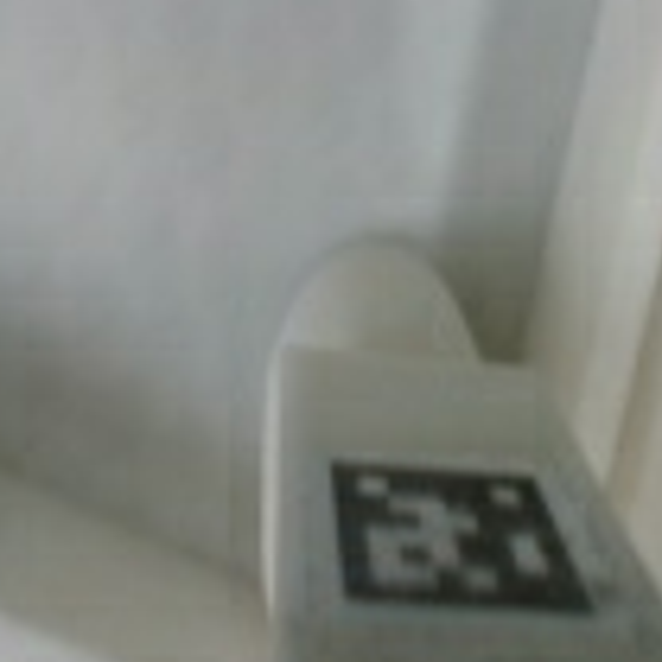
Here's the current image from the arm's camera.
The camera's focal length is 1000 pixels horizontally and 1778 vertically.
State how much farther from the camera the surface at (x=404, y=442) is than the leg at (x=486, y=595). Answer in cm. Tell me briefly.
Looks like 2.2 cm.

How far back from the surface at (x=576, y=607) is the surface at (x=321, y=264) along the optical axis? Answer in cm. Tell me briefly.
That's about 7.0 cm.

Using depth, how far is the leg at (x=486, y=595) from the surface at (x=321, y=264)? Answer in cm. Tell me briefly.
~7.2 cm

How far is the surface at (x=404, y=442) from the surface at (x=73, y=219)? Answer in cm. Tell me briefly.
They're about 6.3 cm apart.

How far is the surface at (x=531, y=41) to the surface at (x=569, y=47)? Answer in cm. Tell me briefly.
0.6 cm or so.

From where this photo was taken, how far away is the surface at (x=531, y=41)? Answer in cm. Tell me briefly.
I'd estimate 14.6 cm.

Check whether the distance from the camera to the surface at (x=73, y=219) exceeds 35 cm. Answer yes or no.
No

